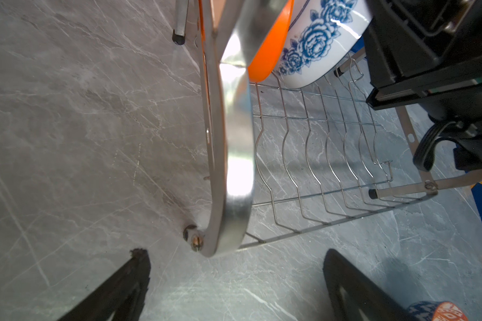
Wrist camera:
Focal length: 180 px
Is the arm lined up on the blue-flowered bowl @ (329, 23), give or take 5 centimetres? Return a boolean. False
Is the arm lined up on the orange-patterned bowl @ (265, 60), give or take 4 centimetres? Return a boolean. False
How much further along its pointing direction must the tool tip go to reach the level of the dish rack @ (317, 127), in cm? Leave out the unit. 22.9
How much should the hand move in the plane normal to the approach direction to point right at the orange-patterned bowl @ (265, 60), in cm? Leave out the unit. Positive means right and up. (2.4, 8.8)
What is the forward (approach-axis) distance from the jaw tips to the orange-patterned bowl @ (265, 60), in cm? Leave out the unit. 10.3
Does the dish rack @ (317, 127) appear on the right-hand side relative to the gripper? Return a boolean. True
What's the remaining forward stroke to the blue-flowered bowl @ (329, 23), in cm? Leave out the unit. 10.0
